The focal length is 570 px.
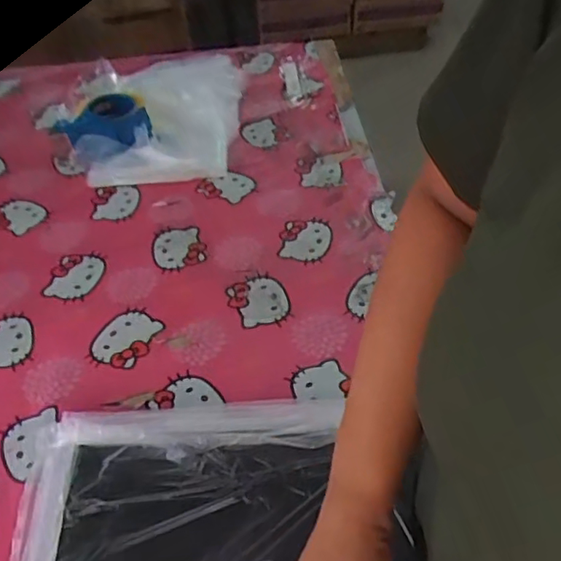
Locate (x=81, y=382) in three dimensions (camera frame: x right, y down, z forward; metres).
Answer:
(-0.227, 0.117, 0.645)

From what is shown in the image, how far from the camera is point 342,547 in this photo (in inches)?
13.24

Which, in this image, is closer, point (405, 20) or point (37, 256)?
point (37, 256)

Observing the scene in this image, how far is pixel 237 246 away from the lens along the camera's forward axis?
0.78 meters

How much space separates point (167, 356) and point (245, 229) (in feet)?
0.74

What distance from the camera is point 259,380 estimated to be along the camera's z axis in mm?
631

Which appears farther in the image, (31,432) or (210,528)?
(31,432)

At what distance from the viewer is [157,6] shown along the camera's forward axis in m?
2.12

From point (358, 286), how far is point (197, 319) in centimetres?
20.9

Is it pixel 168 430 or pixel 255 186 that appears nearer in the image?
pixel 168 430

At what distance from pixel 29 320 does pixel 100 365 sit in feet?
0.41

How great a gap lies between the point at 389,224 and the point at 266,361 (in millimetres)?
277

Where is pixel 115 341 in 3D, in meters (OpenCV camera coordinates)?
(-0.200, 0.074, 0.685)

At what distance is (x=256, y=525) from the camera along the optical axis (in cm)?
52.4

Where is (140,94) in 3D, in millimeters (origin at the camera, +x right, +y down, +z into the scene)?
(-241, -320, 973)

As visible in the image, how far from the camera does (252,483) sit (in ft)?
1.79

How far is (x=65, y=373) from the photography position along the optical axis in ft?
2.15

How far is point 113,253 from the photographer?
78.2cm

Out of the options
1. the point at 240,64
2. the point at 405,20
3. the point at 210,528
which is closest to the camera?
the point at 210,528

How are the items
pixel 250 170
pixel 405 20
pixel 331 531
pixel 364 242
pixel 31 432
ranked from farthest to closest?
pixel 405 20
pixel 250 170
pixel 364 242
pixel 31 432
pixel 331 531

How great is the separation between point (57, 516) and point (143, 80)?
2.447ft

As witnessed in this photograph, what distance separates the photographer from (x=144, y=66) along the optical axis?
1.05 metres

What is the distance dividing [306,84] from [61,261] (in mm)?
544
